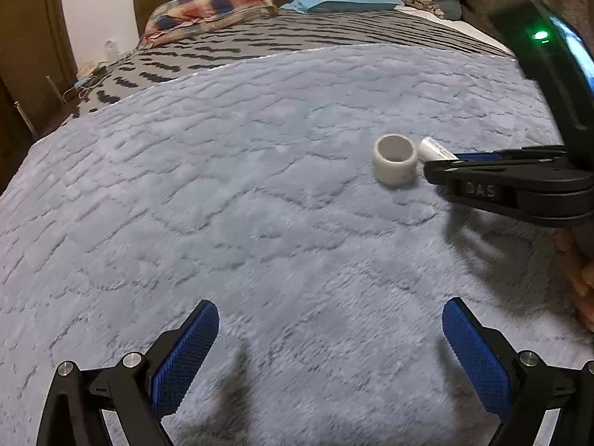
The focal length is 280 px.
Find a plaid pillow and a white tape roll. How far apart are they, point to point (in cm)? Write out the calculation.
Plaid pillow: pixel (210, 6), depth ≈ 85.4 cm
White tape roll: pixel (394, 159), depth ≈ 20.1 cm
Gap across the image ≈ 109.1 cm
Depth gap = 85.4 − 20.1 = 65.3 cm
Total distance = √(gap across the image² + depth gap²) = √(109.1² + 65.3²) = 127.1 cm
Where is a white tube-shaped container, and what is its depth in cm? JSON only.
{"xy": [435, 150], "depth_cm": 19.1}
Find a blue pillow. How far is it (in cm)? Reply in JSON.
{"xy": [344, 2], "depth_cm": 99.1}
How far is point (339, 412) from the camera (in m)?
0.106
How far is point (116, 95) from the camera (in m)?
0.497
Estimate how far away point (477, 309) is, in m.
0.134
